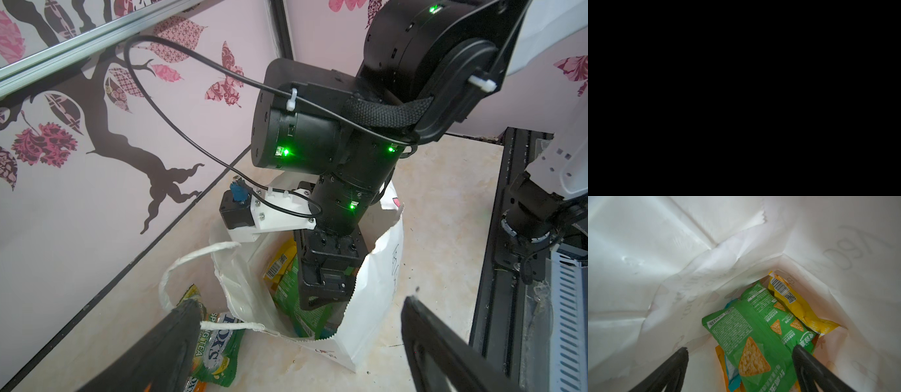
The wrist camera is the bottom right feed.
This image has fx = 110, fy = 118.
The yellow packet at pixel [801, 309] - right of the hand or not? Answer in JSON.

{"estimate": true}

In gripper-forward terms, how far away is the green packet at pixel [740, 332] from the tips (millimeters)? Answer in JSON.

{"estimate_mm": 53}

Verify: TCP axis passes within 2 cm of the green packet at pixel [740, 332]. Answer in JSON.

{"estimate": false}

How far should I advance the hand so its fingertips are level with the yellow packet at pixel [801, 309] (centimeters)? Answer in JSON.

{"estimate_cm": 7.2}

